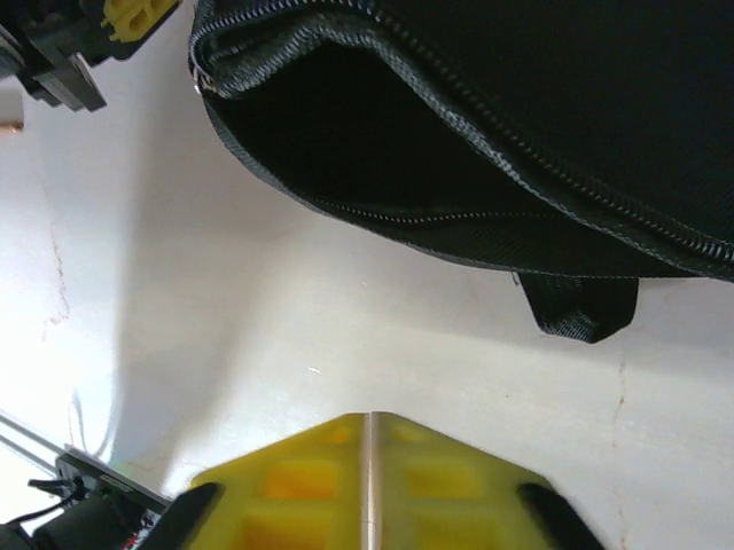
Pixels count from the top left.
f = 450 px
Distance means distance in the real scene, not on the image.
distance from pixel [85, 103] to pixel [404, 337] is roughly 0.19 m
The distance between the lens and pixel [85, 103] is 0.20 m.
The nearer to the camera, of pixel [404, 337] and pixel [179, 162], is pixel [404, 337].
